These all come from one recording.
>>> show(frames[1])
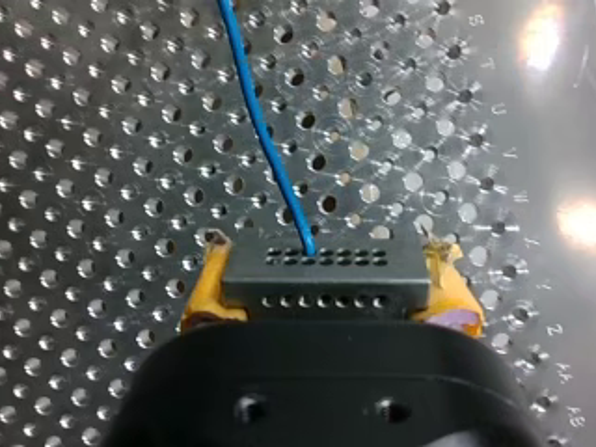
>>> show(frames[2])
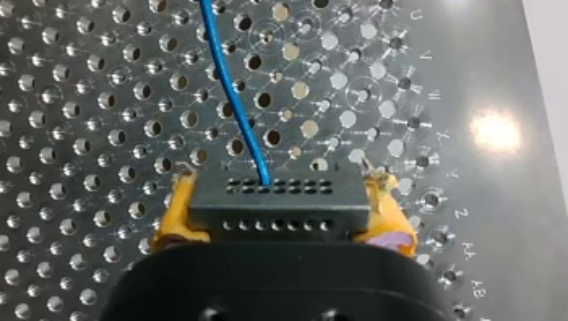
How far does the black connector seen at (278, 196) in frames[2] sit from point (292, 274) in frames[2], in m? Somewhere around 0.036 m.
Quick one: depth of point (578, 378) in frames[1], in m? 0.239 m, roughly.
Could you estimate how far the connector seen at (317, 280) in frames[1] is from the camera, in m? 0.110 m or so.
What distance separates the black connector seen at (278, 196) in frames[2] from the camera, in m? Roughly 0.114 m from the viewpoint.
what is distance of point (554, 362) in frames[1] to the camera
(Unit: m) The depth is 0.240 m.
